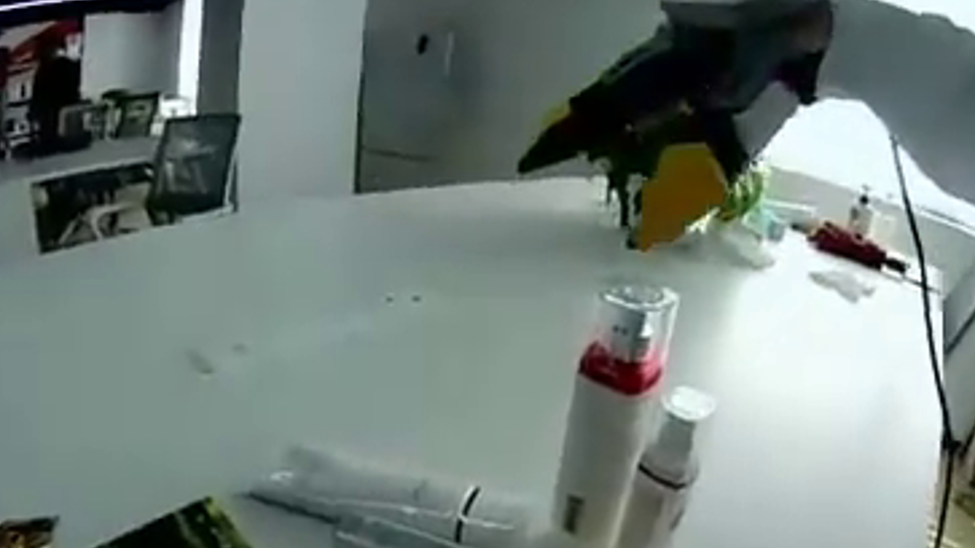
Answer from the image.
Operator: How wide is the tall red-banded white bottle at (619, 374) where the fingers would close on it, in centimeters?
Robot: 4.3 cm
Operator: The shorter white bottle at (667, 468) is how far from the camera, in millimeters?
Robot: 278 mm
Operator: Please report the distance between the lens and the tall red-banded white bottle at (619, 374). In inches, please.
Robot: 11.1 in
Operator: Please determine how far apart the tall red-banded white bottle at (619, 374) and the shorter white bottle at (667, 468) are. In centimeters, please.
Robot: 5.5 cm
